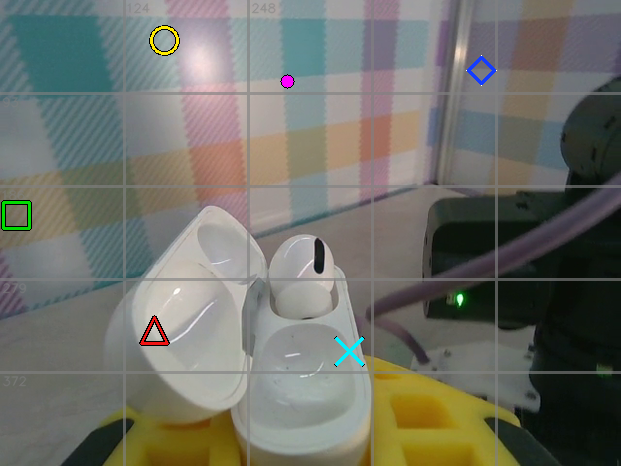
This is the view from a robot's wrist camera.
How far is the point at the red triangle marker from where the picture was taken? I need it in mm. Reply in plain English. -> Around 53mm.
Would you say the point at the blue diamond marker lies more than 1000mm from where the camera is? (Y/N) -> N
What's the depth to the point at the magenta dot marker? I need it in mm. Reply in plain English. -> 635mm.
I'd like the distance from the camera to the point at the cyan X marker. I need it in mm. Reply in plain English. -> That's 68mm.
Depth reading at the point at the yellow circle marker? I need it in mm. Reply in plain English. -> Estimated at 510mm.
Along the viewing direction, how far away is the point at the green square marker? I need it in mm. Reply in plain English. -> Its depth is about 479mm.
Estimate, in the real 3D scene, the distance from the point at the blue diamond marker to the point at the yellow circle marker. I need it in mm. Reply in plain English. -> Roughly 646mm in a straight line.
